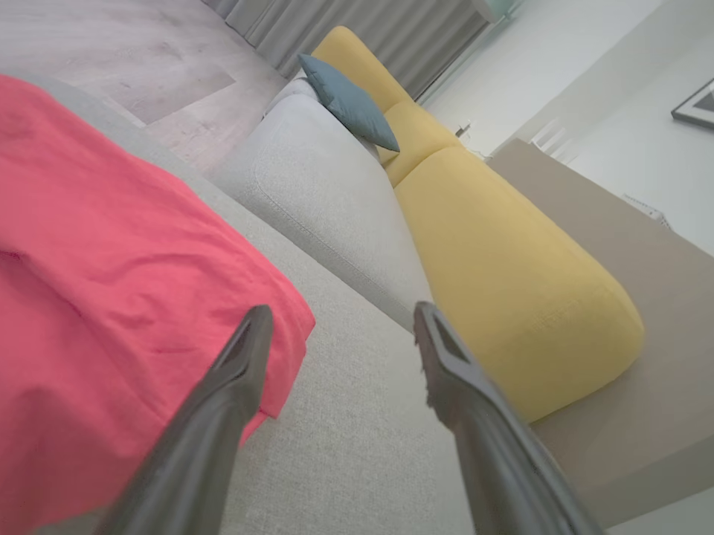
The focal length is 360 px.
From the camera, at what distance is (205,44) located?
2.187 meters

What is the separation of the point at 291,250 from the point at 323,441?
0.256 meters

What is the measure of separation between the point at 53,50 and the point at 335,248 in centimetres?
107.0

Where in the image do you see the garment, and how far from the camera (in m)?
(51, 276), 0.121 m

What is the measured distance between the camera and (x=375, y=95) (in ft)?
8.821

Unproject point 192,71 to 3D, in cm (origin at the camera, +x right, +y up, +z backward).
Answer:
(-77.9, 92.9, -170.5)

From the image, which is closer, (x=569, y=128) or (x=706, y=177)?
(x=706, y=177)

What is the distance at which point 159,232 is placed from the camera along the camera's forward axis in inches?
6.82

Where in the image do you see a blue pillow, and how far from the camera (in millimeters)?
[348,105], 1621 millimeters

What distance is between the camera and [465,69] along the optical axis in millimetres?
2996

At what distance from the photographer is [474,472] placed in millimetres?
64

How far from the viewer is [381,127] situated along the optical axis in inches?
69.75

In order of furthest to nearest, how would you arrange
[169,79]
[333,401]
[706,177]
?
[169,79] → [706,177] → [333,401]

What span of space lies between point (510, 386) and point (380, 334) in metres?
0.488

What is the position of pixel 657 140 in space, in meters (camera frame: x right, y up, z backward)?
(1.238, 0.526, -1.528)

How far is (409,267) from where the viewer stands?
0.890 metres

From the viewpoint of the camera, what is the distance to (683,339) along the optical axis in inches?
31.66

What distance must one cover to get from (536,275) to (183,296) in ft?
2.601

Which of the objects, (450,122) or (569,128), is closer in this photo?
(569,128)
